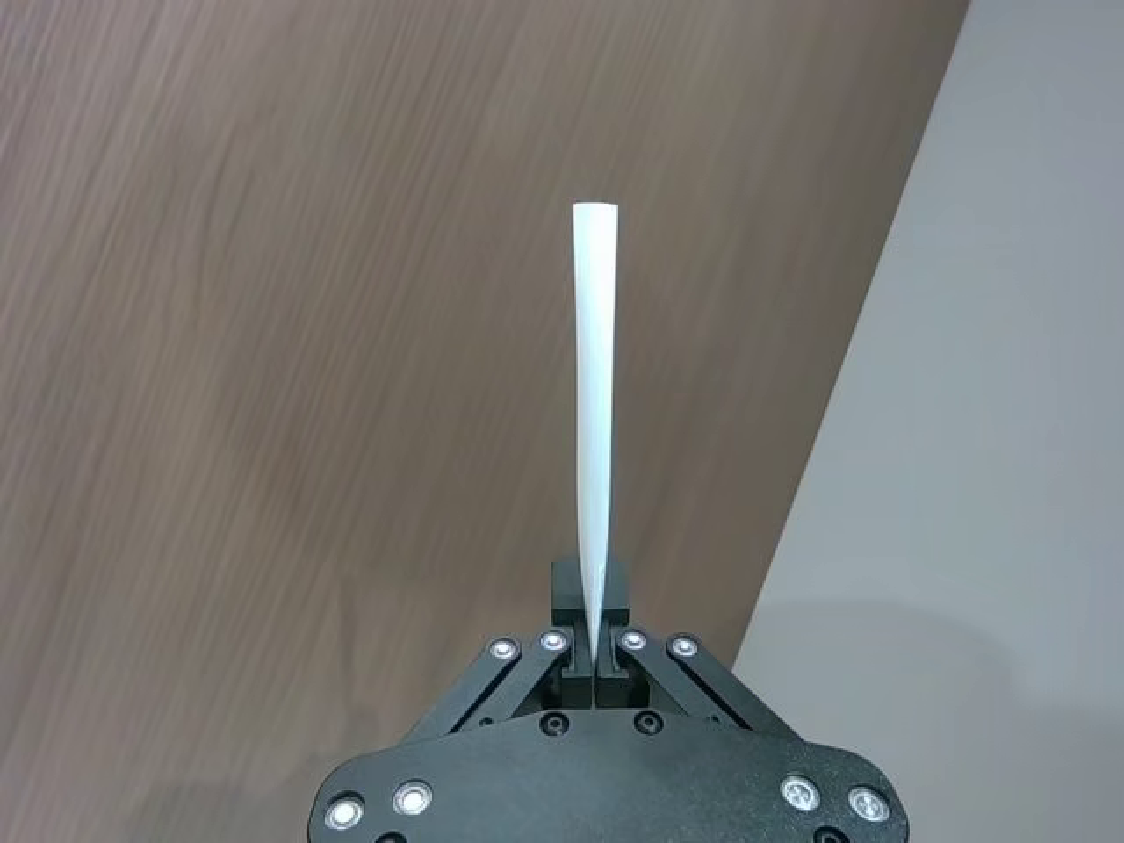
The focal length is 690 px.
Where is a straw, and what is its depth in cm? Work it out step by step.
Pixel: (598, 404)
Endpoints: (595, 202), (595, 657)
Size in pixels = 657 − 202 = 455 px
Actual size ≈ 10.1 cm
Distance from the camera = focal length × actual size / size in pixels = 690 × 10.1 / 455 = 15.3 cm
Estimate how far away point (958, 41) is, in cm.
69.5
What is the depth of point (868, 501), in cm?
68.8
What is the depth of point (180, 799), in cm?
32.3
